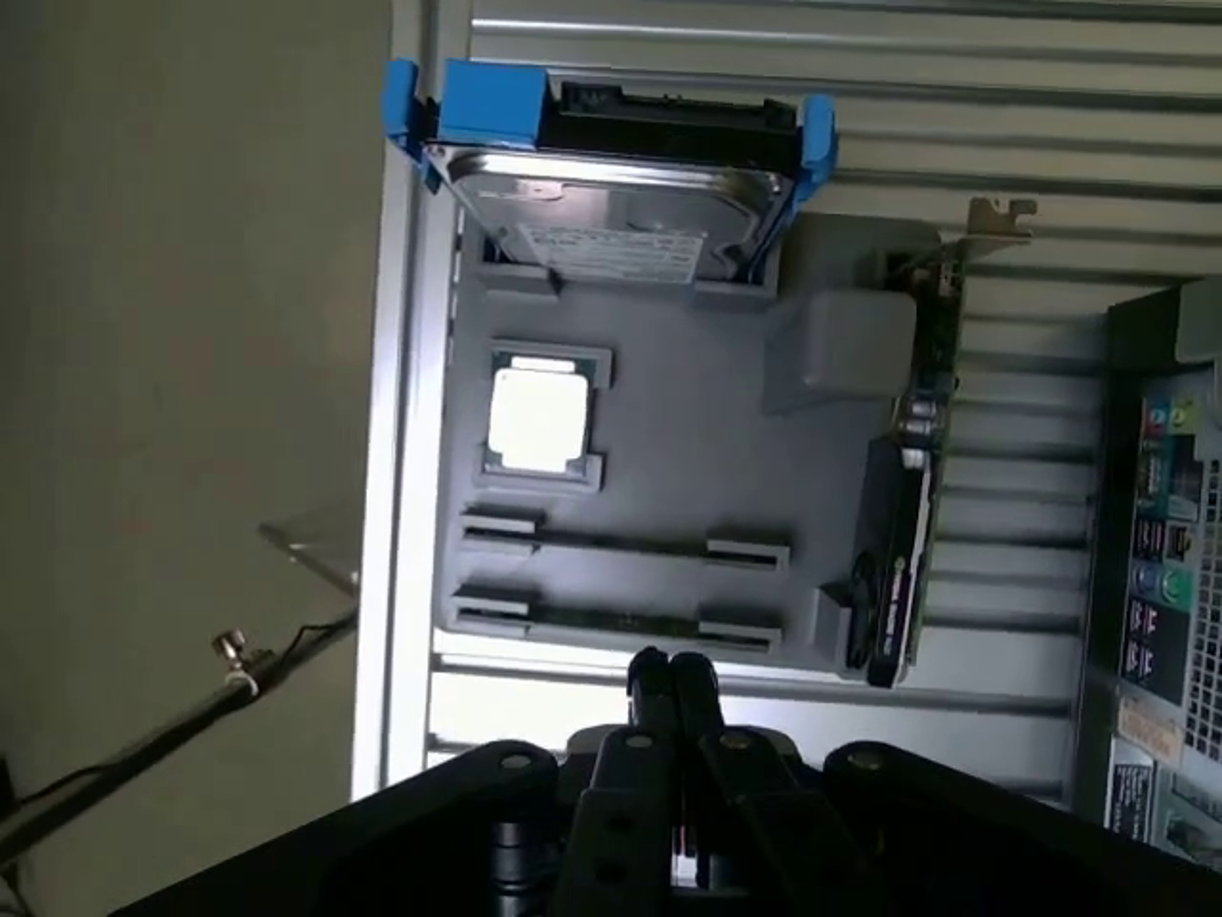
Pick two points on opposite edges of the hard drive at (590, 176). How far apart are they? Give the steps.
Real size ≈ 11.0 cm
Edge pixels: (417, 159), (804, 198)
Size in the image = √((804 - 417)² + (198 - 159)²) = 389 px
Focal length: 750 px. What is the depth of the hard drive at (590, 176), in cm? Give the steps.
Depth = focal length × real size / size in the image = 750 × 11.0 / 389 = 21.2 cm
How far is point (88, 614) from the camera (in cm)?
128.0
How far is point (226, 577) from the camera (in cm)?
126.1
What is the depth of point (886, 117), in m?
0.344
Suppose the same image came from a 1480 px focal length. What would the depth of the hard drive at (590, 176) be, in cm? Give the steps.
Depth = focal length × real size / size in the image = 1480 × 11.0 / 389 = 41.9 cm
